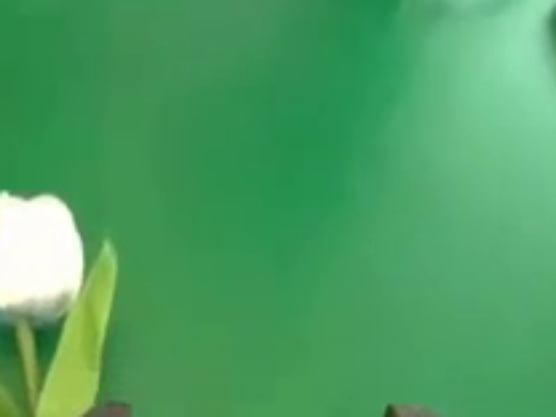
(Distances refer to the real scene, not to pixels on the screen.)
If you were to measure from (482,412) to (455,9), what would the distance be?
0.735 ft

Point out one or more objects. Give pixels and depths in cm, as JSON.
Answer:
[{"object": "white bud", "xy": [28, 257], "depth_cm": 28.2}]

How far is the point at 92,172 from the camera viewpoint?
346 millimetres

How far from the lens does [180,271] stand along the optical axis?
0.33 metres

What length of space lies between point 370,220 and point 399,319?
47 mm

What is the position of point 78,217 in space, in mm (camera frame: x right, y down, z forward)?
(-78, 4, 331)

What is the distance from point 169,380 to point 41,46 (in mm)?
173

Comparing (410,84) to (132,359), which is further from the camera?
(410,84)

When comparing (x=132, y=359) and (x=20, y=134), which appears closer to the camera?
(x=132, y=359)

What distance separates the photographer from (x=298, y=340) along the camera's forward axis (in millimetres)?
318

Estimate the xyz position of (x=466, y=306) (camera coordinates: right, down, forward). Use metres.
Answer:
(0.071, 0.038, 0.346)

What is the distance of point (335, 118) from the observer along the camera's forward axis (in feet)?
1.29

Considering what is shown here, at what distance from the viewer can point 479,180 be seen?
39.1 cm

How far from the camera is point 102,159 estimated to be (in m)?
0.35

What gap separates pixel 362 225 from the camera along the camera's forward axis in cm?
36.0

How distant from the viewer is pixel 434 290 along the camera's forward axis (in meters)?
0.35

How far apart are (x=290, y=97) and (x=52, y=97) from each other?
10.5cm

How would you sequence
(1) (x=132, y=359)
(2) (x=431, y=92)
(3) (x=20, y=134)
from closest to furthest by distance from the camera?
1. (1) (x=132, y=359)
2. (3) (x=20, y=134)
3. (2) (x=431, y=92)
